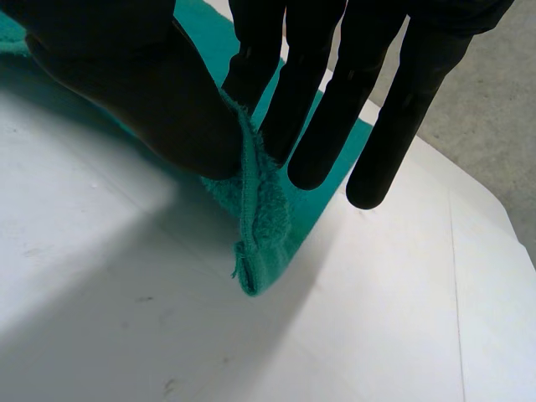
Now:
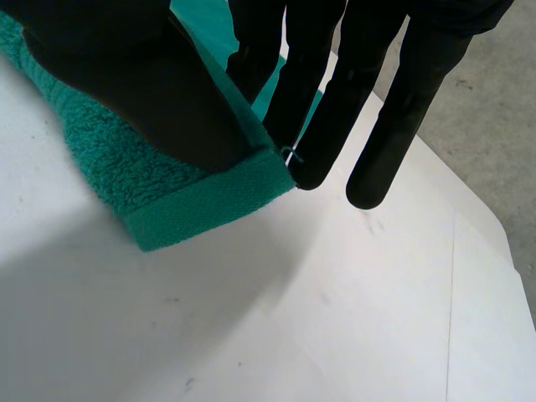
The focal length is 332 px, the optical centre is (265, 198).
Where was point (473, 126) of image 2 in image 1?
[456, 107]
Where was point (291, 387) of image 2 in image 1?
[287, 379]
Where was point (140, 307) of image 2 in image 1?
[109, 309]
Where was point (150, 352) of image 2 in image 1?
[122, 354]
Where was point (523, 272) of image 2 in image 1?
[529, 246]
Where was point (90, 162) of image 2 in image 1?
moved
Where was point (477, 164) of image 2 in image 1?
[466, 144]
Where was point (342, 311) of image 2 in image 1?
[337, 296]
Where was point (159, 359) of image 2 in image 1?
[133, 362]
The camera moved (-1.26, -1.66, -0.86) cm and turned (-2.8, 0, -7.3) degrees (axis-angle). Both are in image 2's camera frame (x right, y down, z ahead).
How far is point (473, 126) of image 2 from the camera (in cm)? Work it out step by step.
Same point in image 1: (456, 107)
Lens distortion: small
Corrected for the turn = (456, 107) rotated by (2.8, 0, 7.3) degrees = (470, 115)
Shift in y = 115 − 126 = -11 px
Pixels from centre = 115 − 198 = -83 px
Depth = (focal length × move down − pixels from centre × move ahead) ÷ shift = (332 × (-1.66) − (-83) × (-0.86)) ÷ (-11) = (-551.12 − 71.38) ÷ (-11) = -622.5 ÷ (-11) = 56.6 cm
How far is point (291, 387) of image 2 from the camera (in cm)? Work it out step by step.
Same point in image 1: (287, 379)
Lens distortion: small
Corrected for the turn = (287, 379) rotated by (2.8, 0, 7.3) degrees = (265, 360)
Shift in y = 360 − 387 = -27 px
Pixels from centre = 360 − 198 = 162 px
Depth = (focal length × move down − pixels from centre × move ahead) ÷ shift = (332 × (-1.66) − 162 × (-0.86)) ÷ (-27) = (-551.12 − (-139.32)) ÷ (-27) = -411.8 ÷ (-27) = 15.3 cm
